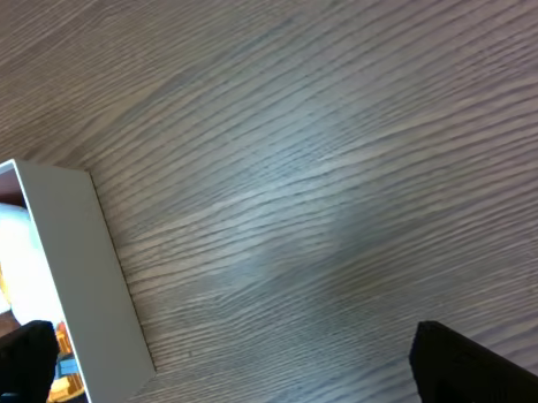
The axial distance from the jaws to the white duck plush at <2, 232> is 7.2 in.
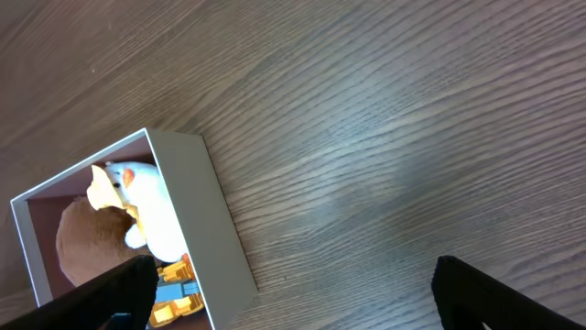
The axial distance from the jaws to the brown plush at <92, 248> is 6.4 in.
